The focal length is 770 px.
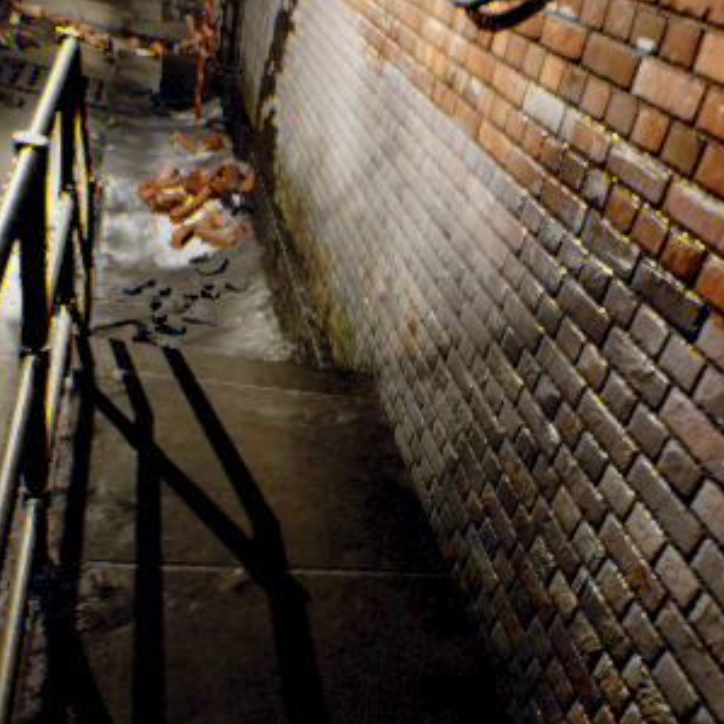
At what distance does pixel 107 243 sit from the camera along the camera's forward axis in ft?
22.9

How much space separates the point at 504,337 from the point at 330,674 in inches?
48.7

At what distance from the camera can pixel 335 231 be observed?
510cm

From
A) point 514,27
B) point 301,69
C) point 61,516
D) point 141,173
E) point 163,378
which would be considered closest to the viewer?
point 61,516

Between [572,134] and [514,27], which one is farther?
[514,27]

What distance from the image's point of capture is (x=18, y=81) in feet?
36.3

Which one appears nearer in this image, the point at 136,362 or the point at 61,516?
the point at 61,516

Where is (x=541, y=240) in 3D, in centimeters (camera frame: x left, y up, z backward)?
(-56, 35, -247)

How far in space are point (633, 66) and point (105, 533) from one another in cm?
208

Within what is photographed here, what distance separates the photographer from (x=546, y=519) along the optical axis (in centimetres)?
221

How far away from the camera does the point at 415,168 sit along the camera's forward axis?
3.73 meters

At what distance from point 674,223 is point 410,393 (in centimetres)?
176

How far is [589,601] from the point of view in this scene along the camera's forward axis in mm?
1933

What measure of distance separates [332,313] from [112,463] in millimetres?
2245

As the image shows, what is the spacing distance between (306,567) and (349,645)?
374 mm

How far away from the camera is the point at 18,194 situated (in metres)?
1.62

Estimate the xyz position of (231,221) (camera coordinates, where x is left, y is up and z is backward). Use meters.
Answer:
(1.13, 1.16, -7.41)

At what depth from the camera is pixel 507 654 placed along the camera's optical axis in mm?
2305

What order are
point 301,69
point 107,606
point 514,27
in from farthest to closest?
point 301,69 → point 514,27 → point 107,606

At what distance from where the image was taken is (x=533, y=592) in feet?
7.25

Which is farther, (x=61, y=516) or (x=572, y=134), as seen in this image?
(x=61, y=516)

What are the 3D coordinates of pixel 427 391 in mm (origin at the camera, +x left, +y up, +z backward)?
(-281, -142, -3262)

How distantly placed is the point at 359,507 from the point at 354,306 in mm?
1671
